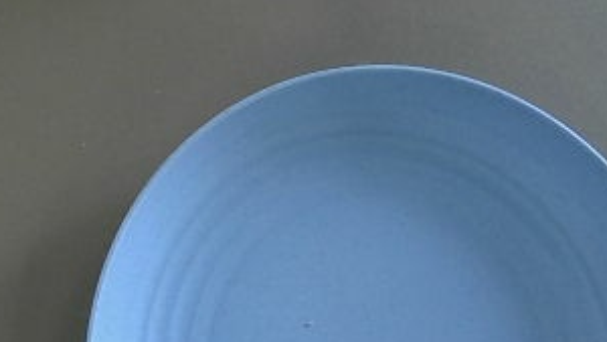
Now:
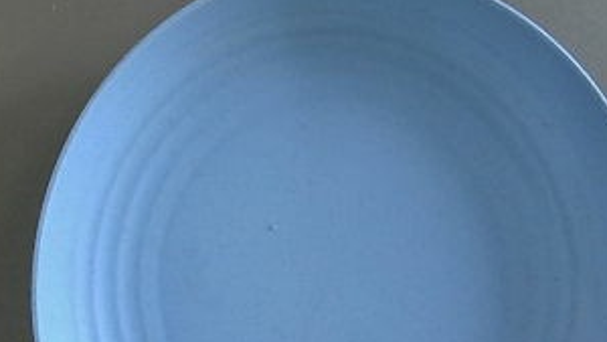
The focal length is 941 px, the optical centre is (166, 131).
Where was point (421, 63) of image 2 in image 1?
[430, 153]
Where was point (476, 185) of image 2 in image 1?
[502, 261]
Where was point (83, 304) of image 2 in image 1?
out of view
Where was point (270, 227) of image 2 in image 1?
[307, 324]
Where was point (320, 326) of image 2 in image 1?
out of view
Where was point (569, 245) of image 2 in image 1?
[602, 310]
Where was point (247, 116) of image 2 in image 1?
[273, 221]
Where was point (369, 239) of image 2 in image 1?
[405, 326]
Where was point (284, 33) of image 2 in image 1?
[296, 141]
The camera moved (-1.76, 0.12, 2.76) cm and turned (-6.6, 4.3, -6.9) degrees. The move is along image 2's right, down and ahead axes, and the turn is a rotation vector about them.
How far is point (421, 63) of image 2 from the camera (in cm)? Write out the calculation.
Same point in image 1: (430, 153)
Lens distortion: small
Without the rotation = (430, 153) rotated by (6.6, -4.3, 6.9) degrees = (358, 72)
Disparity in x = 358 - 421 = -63 px
Pixels from centre = 358 - 166 = 192 px
Depth = (focal length * move right - pixels from centre * move ahead) / disparity = (941 * (-1.76) - 192 * 2.76) / (-63) = (-1656.16 - 529.92) / (-63) = -2186.08 / (-63) = 34.7 cm
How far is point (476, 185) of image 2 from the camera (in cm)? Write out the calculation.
Same point in image 1: (502, 261)
Lens distortion: small
Without the rotation = (502, 261) rotated by (6.6, -4.3, 6.9) degrees = (410, 184)
Disparity in x = 410 - 476 = -66 px
Pixels from centre = 410 - 166 = 244 px
Depth = (focal length * move right - pixels from centre * move ahead) / disparity = (941 * (-1.76) - 244 * 2.76) / (-66) = (-1656.16 - 673.44) / (-66) = -2329.6 / (-66) = 35.3 cm
